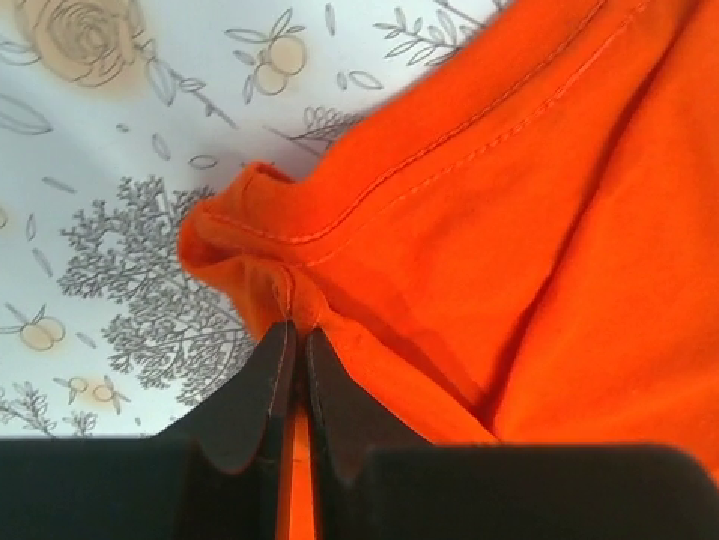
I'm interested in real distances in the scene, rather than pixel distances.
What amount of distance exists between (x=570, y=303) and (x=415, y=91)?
0.084m

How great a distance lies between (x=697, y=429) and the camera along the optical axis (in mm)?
227

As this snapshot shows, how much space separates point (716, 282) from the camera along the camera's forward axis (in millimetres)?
198

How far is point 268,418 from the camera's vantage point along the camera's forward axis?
0.085 m

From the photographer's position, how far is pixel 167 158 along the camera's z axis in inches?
6.32

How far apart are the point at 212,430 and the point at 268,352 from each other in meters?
0.040

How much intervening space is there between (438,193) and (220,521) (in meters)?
0.138

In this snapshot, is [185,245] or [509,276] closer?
[185,245]

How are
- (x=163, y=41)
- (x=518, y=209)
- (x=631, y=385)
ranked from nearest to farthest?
(x=163, y=41), (x=518, y=209), (x=631, y=385)

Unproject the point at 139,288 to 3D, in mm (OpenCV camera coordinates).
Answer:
(-69, 6, 179)

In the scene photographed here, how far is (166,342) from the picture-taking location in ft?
0.626

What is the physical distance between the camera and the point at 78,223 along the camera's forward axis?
0.166 m

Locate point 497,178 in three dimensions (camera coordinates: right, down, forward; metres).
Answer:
(0.039, -0.026, 0.172)

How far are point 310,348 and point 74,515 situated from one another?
0.309ft

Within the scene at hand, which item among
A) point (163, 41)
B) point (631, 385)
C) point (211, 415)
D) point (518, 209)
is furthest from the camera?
point (631, 385)

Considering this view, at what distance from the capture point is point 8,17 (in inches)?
5.40

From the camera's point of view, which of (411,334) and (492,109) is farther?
(411,334)

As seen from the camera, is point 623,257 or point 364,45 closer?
point 364,45

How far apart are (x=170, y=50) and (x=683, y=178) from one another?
0.148 m

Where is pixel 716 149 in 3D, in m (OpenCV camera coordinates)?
(0.101, -0.034, 0.176)

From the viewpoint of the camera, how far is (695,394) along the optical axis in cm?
21.7

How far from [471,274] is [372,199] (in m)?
0.041

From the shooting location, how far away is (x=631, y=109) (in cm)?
17.0
